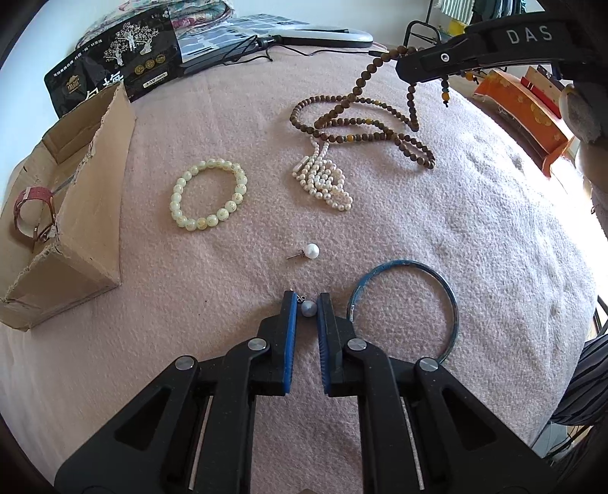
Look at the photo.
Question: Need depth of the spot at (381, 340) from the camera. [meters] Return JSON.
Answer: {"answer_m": 0.111}

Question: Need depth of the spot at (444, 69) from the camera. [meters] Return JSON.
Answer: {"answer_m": 0.087}

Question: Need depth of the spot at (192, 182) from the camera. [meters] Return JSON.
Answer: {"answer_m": 0.158}

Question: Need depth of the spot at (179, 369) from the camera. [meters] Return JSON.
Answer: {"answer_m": 0.061}

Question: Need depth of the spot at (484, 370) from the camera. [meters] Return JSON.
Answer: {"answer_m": 0.098}

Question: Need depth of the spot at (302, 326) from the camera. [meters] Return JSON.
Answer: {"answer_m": 0.114}

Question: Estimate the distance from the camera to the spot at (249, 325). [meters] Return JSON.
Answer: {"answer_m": 0.113}

